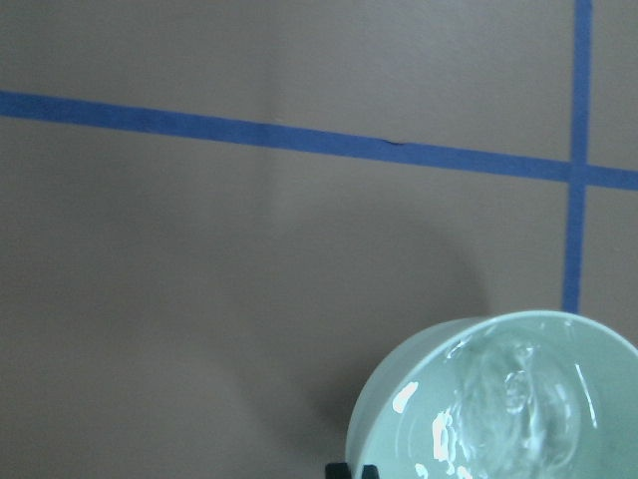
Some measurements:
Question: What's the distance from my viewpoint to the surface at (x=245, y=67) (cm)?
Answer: 21.2 centimetres

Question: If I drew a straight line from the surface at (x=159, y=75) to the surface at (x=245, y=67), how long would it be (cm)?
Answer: 3.8 centimetres

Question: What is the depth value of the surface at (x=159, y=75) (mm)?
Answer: 206 millimetres

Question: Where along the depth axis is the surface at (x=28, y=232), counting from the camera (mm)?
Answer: 200 millimetres

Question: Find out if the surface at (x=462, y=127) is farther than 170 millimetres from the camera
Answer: yes

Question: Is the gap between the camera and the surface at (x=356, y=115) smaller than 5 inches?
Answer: no

